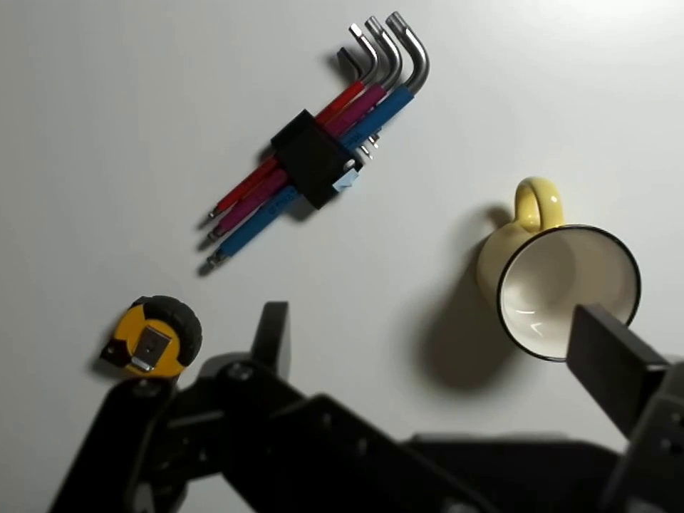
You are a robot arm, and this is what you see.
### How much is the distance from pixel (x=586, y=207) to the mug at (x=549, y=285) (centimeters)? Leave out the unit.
7

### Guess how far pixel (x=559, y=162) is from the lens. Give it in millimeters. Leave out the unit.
420

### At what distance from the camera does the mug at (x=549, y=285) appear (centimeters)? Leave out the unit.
44

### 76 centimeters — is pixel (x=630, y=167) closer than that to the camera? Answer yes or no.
Yes.

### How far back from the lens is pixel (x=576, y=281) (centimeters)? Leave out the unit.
43

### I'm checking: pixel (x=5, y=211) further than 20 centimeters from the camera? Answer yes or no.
Yes.

